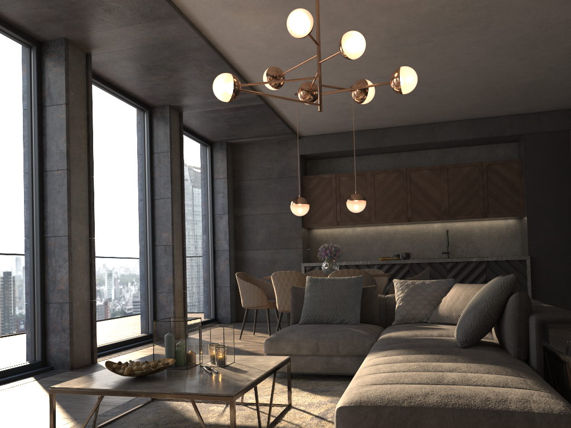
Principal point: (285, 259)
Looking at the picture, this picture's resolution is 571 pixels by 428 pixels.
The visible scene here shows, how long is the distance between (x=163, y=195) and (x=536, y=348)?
16.2 ft

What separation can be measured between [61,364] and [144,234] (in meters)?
2.19

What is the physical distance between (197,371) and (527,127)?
6652 mm

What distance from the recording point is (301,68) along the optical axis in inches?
213

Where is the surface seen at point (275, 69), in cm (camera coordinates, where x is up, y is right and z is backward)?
(161, -8, -417)

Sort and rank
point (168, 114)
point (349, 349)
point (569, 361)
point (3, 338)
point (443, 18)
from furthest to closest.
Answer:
point (168, 114)
point (443, 18)
point (3, 338)
point (349, 349)
point (569, 361)

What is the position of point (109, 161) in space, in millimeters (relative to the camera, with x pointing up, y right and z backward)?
(1102, -1982, -5546)

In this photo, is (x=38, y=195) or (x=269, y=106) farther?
(x=269, y=106)

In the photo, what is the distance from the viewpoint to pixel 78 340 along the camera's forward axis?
455cm

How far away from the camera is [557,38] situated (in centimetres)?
487

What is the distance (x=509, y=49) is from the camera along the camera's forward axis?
16.7 ft

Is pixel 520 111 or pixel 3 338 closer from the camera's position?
pixel 3 338

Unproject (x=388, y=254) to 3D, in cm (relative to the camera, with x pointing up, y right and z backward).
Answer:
(8, 172, -822)

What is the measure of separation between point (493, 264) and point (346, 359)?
15.0 ft

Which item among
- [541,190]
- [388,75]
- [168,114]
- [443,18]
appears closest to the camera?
[443,18]

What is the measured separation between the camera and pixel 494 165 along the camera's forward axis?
748cm

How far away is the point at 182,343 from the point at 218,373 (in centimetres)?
28

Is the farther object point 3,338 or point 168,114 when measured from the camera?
point 168,114

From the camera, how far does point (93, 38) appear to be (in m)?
4.49

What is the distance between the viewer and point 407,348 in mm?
2827

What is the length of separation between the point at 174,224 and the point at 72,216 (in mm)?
1941

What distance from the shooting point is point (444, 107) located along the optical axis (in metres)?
6.89

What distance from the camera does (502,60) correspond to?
5.35 m
